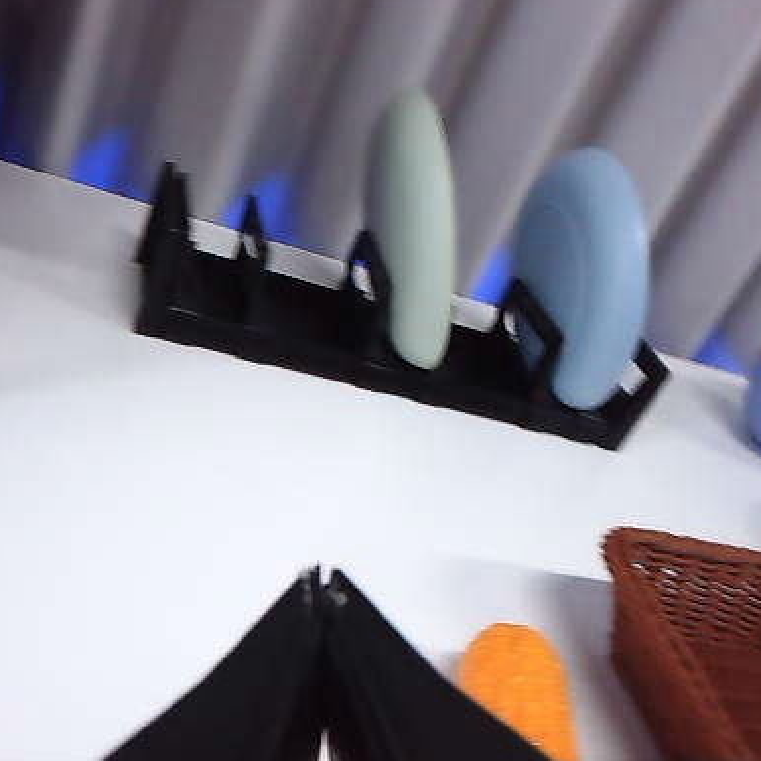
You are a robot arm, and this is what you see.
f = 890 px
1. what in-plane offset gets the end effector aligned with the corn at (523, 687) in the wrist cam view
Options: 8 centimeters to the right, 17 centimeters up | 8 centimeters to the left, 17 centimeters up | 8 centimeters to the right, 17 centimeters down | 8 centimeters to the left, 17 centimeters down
8 centimeters to the right, 17 centimeters down
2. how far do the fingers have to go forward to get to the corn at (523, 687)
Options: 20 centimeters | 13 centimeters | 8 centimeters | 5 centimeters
20 centimeters
